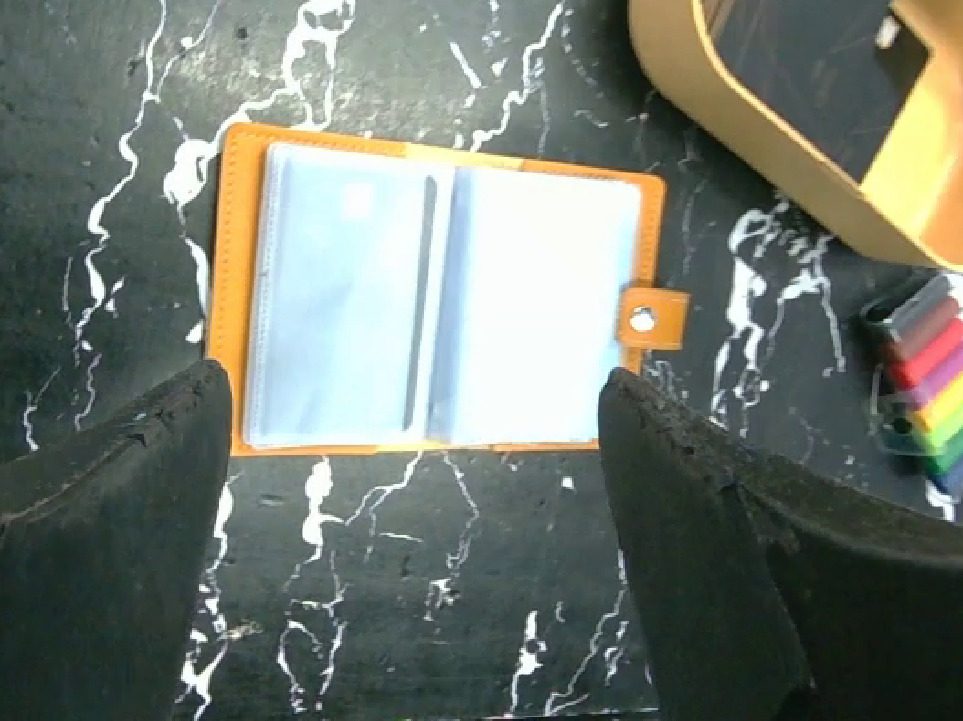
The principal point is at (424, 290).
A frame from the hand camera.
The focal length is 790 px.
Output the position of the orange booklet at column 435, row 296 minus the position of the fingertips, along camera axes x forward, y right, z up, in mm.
112, 6, 16

